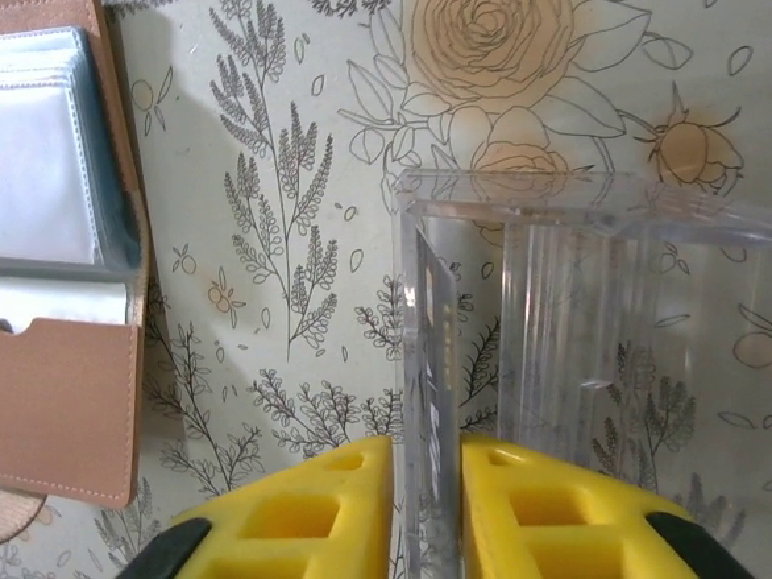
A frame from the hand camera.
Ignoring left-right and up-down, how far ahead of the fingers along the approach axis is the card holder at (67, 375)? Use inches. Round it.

3 in

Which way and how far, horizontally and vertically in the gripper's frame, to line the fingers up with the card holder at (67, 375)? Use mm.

116 mm left and 33 mm down

